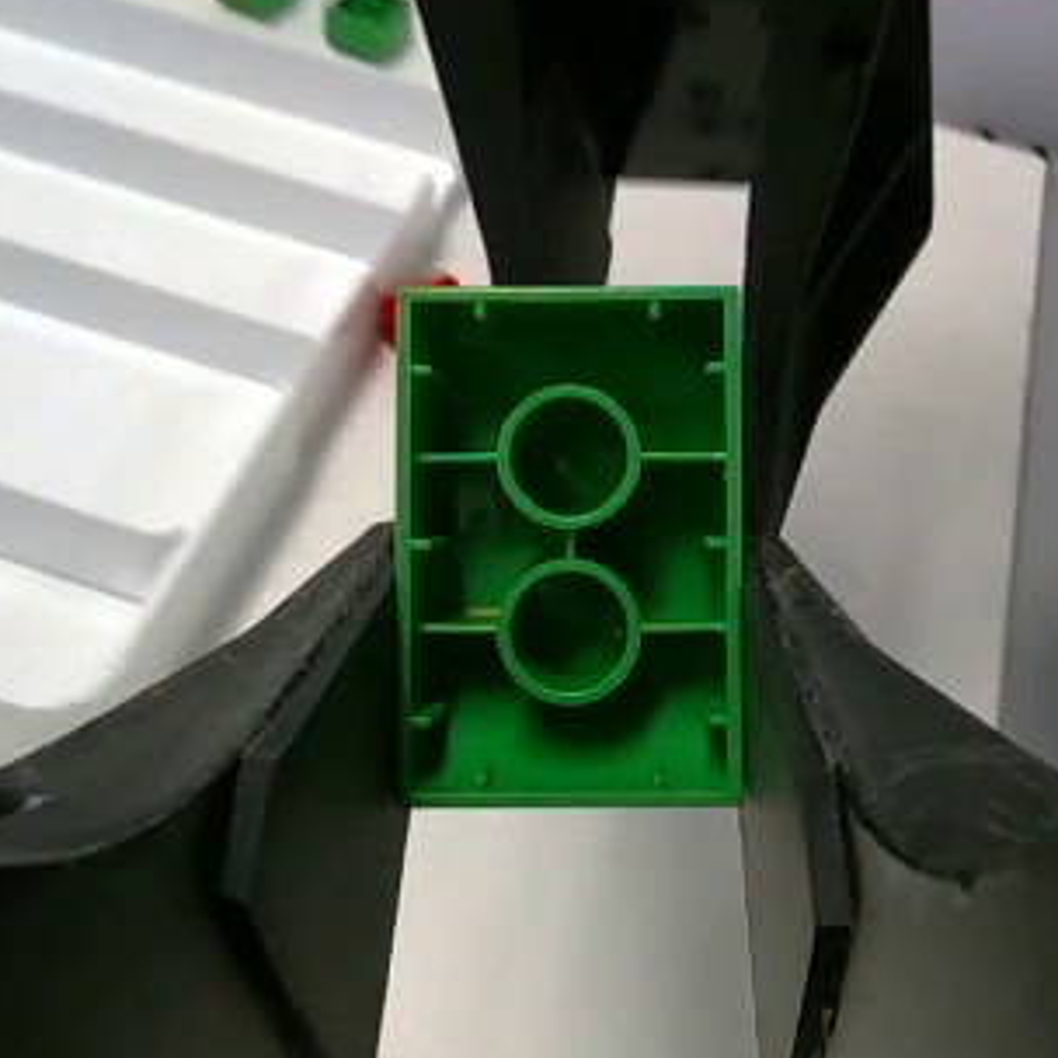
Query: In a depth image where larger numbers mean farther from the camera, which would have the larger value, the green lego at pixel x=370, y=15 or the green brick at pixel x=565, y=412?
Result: The green lego
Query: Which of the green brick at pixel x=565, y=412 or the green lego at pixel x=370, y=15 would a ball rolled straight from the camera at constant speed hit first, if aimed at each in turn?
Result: The green brick
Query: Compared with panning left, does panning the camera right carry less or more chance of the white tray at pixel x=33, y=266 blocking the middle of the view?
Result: Less
